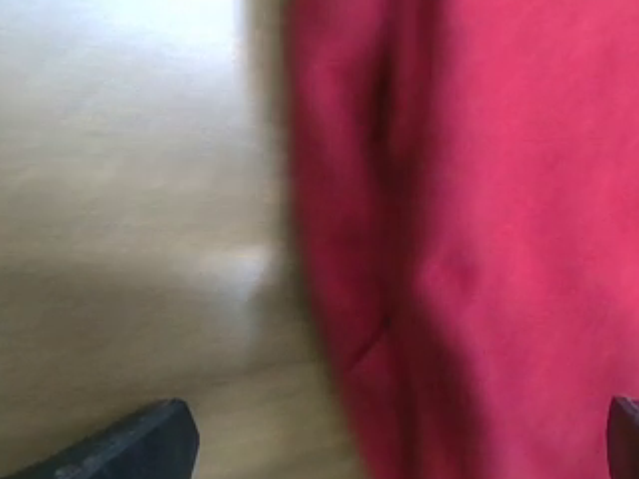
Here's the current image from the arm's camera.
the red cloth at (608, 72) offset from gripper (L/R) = Right 4.6 cm.
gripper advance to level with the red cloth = 7.2 cm.
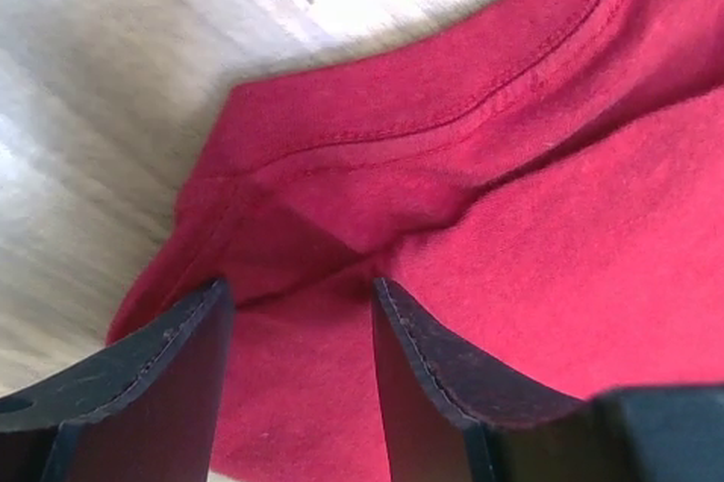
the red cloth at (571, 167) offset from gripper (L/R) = Right 7.3 cm.
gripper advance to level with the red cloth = 3.1 cm.
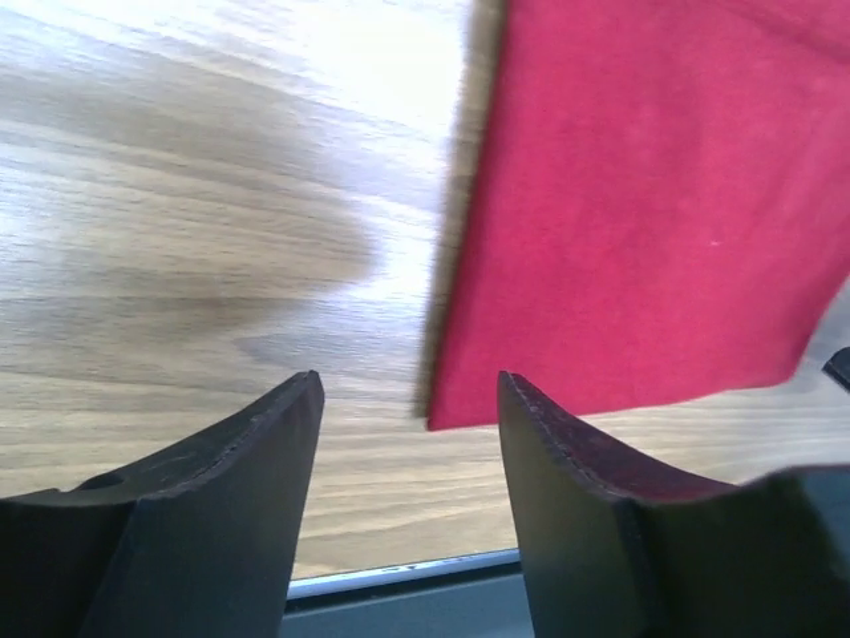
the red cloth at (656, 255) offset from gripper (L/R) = Right 10.8 cm.
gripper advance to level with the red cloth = 8.8 cm.
